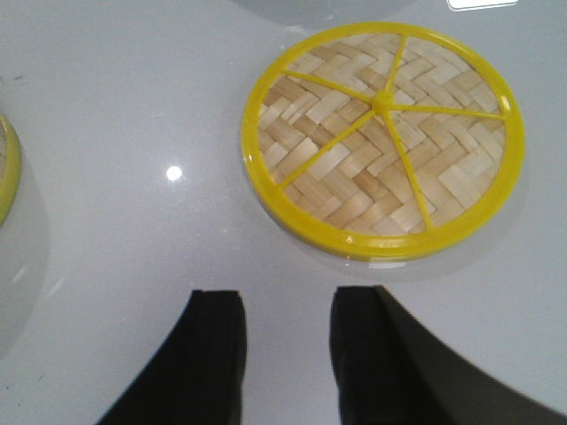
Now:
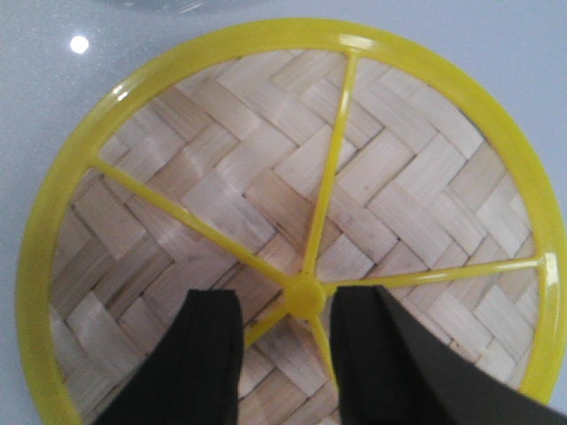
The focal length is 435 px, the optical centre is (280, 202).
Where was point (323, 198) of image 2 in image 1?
[391, 76]
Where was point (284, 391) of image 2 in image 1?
[371, 150]
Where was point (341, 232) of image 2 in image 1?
[399, 88]
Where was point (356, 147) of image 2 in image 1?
[406, 61]
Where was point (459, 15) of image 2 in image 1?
[459, 31]
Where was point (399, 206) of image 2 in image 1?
[427, 83]
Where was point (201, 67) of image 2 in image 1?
[333, 38]
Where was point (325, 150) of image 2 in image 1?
[392, 62]
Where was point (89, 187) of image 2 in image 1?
[280, 79]
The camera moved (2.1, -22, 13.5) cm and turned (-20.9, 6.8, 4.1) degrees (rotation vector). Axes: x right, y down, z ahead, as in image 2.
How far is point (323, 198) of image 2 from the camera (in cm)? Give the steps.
Match in image 1: (391, 76)
Lens distortion: small
Without the rotation = (391, 76) rotated by (20.9, -6.8, -4.1) degrees = (336, -128)
Disparity in y = -128 - 198 = -326 px
Pixels from centre = -128 - 202 = -330 px
Depth = (focal length · move down - pixels from centre · move ahead) / disparity = (435 · (-22) - (-330) · 13.5) / (-326) = (-9570 - (-4455)) / (-326) = -5115 / (-326) = 15.7 cm
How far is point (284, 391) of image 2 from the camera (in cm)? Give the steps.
Match in image 1: (371, 150)
Lens distortion: small
Without the rotation = (371, 150) rotated by (20.9, -6.8, -4.1) degrees = (315, -29)
Disparity in y = -29 - 391 = -420 px
Pixels from centre = -29 - 202 = -231 px
Depth = (focal length · move down - pixels from centre · move ahead) / disparity = (435 · (-22) - (-231) · 13.5) / (-420) = (-9570 - (-3118.5)) / (-420) = -6451.5 / (-420) = 15.4 cm
